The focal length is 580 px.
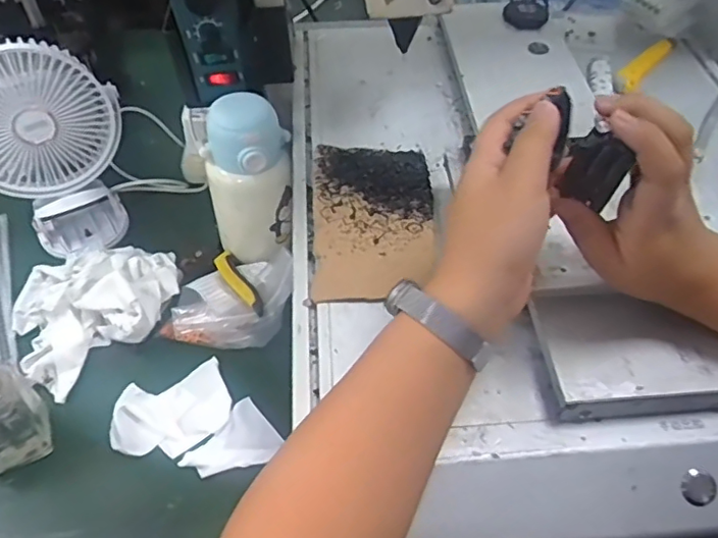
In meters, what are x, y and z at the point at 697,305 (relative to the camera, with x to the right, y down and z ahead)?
(0.209, 0.022, 0.356)

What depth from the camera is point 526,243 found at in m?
0.295

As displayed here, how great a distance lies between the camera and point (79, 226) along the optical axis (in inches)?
26.02

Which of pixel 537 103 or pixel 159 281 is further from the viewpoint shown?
pixel 159 281

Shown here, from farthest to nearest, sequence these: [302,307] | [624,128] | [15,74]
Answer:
[15,74]
[302,307]
[624,128]

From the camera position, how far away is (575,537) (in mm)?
344

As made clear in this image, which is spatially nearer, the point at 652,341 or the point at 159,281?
the point at 652,341

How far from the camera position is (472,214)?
300 mm

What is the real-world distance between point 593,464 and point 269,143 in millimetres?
379

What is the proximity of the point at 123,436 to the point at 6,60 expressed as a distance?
1.177 ft

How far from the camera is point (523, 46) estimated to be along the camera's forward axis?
1.922ft

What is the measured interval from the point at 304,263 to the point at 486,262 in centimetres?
19.2

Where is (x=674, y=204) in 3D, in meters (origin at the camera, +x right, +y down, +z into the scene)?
(0.167, -0.034, 0.304)

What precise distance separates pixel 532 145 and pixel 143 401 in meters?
0.404

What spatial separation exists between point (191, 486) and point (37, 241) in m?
0.334

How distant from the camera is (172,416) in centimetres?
52.3

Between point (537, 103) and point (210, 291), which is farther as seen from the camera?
point (210, 291)

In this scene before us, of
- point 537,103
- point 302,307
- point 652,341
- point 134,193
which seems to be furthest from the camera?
point 134,193

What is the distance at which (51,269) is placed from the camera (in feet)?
2.030

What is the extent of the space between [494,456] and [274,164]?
332 millimetres

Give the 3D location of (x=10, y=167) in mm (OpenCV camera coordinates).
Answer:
(-345, -101, 589)

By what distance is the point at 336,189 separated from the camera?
1.618 feet

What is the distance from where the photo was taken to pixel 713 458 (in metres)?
0.355
